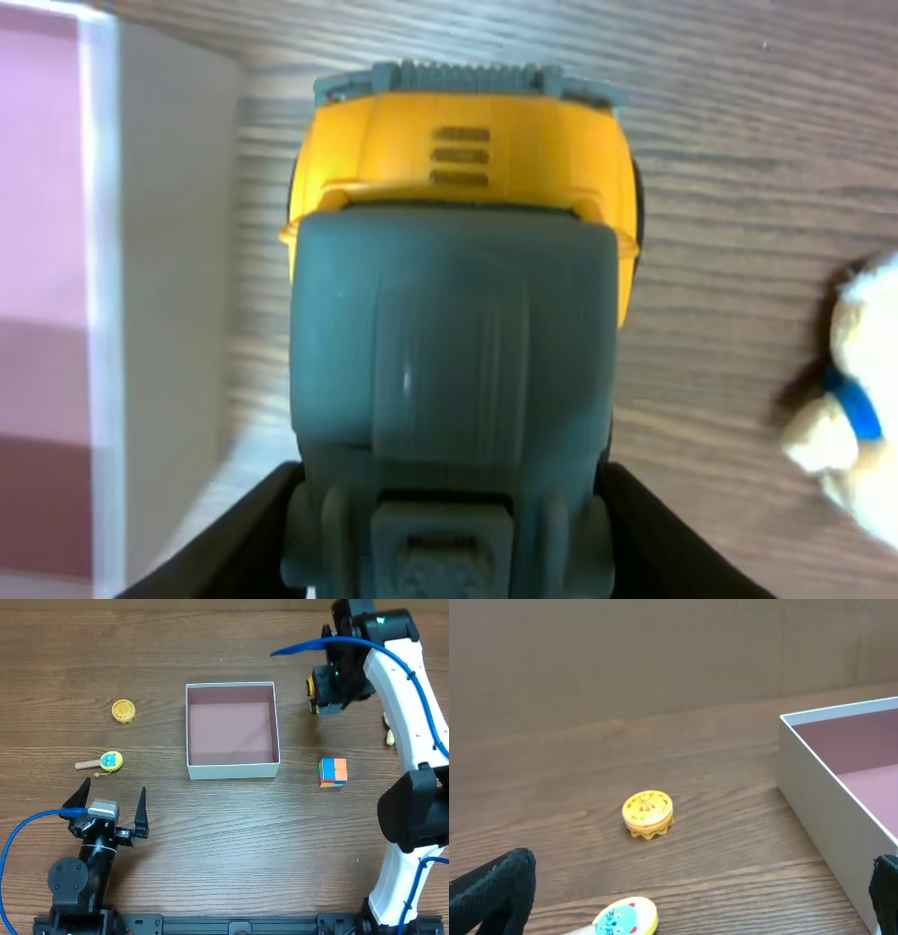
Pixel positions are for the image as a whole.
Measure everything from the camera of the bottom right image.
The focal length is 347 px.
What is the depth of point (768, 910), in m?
0.265
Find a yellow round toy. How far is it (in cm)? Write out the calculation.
Position in the image: (647, 813)
Edge pixels: (623, 821), (673, 807)
Size in the image = √((673 − 623)² + (821 − 807)²) = 52 px
Actual size ≈ 4.9 cm
Distance = focal length × actual size / size in the image = 347 × 4.9 / 52 = 32.7 cm
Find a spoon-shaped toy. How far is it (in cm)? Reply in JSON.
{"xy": [625, 918], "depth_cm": 25.2}
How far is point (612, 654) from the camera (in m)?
0.547
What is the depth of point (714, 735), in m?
0.521
